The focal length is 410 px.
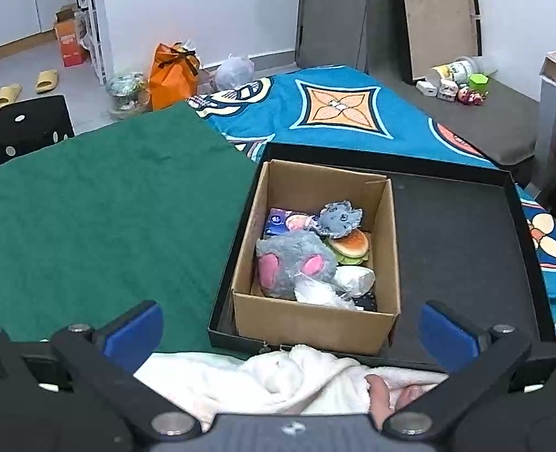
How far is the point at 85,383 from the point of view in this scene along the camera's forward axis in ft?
0.232

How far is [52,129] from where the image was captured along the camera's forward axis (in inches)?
44.51

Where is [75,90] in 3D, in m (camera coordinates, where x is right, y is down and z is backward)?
(-0.990, -0.643, -1.722)

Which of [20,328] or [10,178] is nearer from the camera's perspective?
[20,328]

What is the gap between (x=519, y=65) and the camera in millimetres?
972

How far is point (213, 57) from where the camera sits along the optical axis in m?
1.714

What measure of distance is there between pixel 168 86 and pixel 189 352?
1286 millimetres

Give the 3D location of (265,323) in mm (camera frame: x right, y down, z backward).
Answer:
(-12, 93, -380)

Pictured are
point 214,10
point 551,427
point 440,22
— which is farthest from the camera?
point 214,10

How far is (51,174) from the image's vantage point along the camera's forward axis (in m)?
0.625

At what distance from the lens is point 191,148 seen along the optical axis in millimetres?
683

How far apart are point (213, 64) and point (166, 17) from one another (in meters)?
0.325

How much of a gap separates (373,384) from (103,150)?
1.924 feet

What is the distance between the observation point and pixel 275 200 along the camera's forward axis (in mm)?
527

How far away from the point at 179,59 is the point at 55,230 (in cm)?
112.0

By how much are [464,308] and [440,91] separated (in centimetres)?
64.1

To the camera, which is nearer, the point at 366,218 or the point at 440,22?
the point at 366,218

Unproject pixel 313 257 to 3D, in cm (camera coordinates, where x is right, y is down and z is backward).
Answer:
(3.6, 3.2, -41.6)

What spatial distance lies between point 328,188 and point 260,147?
0.743 feet

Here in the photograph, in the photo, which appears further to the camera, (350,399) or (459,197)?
(459,197)

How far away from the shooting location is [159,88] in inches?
58.28

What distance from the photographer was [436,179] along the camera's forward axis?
24.62 inches

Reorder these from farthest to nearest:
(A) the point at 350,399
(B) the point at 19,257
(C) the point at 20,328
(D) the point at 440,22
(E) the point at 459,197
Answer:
(D) the point at 440,22, (E) the point at 459,197, (B) the point at 19,257, (C) the point at 20,328, (A) the point at 350,399
